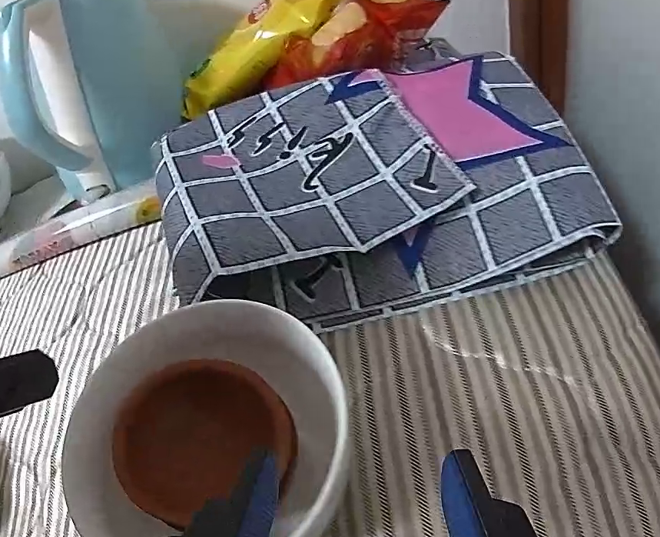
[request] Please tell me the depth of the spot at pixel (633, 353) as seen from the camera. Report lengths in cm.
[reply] 20.6
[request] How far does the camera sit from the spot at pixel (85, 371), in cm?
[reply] 27.0
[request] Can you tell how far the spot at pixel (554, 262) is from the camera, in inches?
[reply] 9.6
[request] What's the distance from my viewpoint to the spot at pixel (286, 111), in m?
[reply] 0.302
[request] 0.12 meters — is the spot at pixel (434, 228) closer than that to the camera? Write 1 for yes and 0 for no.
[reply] 0
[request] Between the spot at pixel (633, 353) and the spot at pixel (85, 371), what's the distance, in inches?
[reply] 12.7
